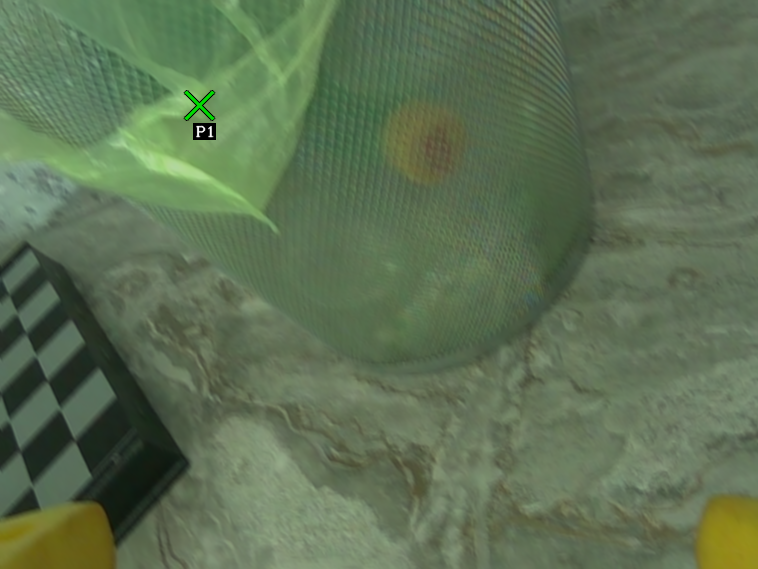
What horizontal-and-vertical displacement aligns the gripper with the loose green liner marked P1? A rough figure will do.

2 in left; 2 in up.

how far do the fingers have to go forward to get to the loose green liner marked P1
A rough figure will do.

4 in.

